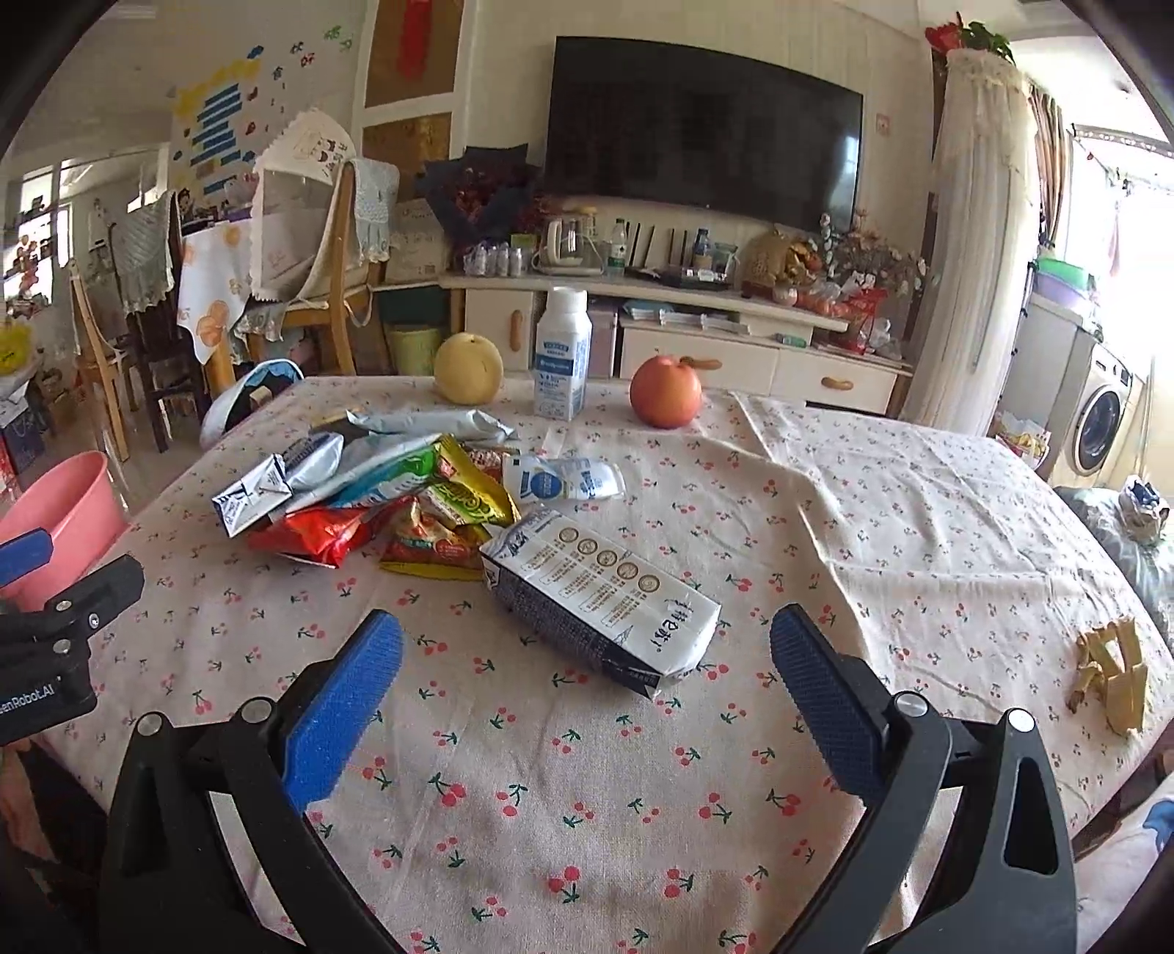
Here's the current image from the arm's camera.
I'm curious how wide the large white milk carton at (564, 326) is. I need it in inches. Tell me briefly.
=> Around 2.1 inches across.
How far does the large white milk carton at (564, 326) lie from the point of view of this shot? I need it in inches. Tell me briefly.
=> Depth: 16.6 inches.
